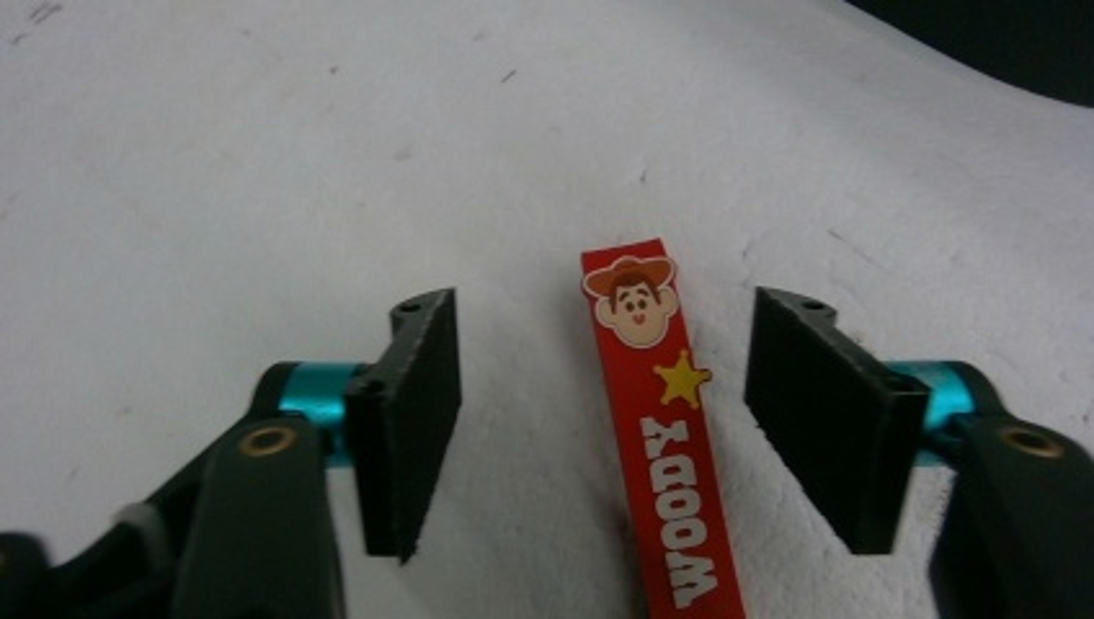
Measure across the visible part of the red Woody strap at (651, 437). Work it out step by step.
Physical size ≈ 1.6 cm
Endpoints: (618, 444), (706, 426)
Size in the image = sqrt((706 - 618)^2 + (444 - 426)^2) = 90 px
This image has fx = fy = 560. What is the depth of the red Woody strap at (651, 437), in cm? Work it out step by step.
Distance = focal length * physical size / size in the image = 560 * 1.6 / 90 = 10.0 cm
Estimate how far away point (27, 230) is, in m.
0.13
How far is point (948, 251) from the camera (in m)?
0.12
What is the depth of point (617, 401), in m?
0.10
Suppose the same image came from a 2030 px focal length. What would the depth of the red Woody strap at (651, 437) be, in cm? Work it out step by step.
Distance = focal length * physical size / size in the image = 2030 * 1.6 / 90 = 36.1 cm
